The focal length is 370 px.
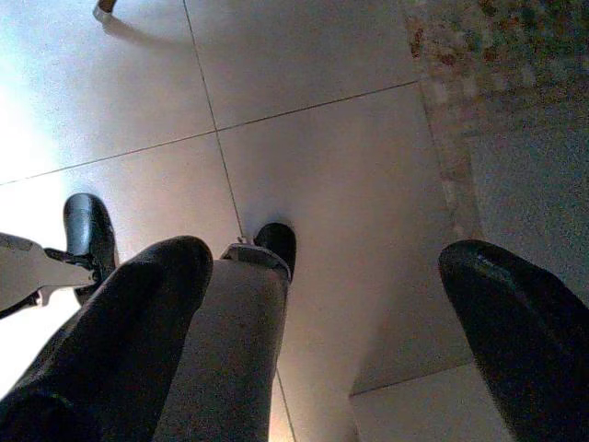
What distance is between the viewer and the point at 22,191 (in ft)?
1.909

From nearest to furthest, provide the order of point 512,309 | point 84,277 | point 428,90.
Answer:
1. point 512,309
2. point 84,277
3. point 428,90

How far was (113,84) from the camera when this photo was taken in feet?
1.881

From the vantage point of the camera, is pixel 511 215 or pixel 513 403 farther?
pixel 511 215

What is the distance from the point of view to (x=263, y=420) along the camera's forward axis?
0.115 metres

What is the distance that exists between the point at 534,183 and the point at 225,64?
0.523 m

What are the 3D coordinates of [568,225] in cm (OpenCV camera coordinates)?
(43.6, 1.3, 59.3)

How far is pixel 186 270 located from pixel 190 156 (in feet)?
1.720

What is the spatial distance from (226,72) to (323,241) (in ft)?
0.995

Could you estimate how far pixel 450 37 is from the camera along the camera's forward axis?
0.583 metres

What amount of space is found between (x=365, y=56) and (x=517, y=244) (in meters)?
0.383

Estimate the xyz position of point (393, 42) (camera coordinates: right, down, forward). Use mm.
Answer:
(154, -272, 581)

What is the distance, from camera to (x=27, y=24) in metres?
0.569

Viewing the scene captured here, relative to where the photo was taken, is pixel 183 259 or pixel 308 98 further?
pixel 308 98

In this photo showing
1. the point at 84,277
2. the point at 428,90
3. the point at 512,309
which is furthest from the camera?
the point at 428,90

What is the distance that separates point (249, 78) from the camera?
1.889ft

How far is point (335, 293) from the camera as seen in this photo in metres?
0.599

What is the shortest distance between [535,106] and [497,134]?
0.243 feet

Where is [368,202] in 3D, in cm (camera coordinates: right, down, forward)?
(11.7, -2.3, 59.2)

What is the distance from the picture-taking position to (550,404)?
6.3cm

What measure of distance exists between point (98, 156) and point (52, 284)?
227 millimetres

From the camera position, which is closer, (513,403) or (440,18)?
(513,403)

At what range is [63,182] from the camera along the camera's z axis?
0.581m
